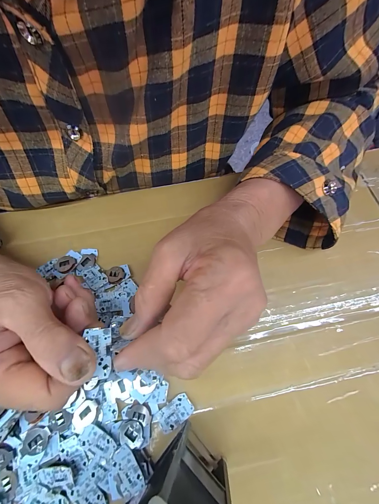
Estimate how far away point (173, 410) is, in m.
0.177
